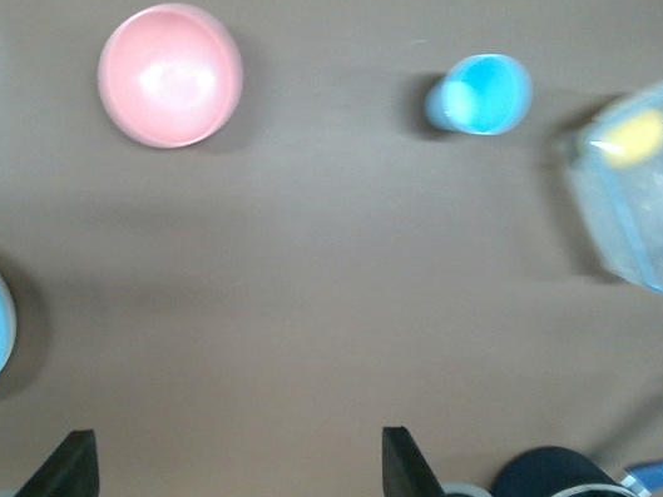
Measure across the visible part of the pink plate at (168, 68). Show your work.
Actual size ≈ 13.8 cm
Edge pixels: (138, 13), (201, 138)
Size in the image = sqrt((201 - 138)^2 + (138 - 13)^2) = 140 px
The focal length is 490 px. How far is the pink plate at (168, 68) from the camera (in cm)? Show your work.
Depth = focal length * actual size / size in the image = 490 * 13.8 / 140 = 48.3 cm
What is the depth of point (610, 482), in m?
0.571
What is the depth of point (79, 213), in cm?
56.1
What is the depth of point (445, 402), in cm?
61.8
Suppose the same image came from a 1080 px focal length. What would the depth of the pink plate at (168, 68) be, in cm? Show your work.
Depth = focal length * actual size / size in the image = 1080 * 13.8 / 140 = 106.5 cm
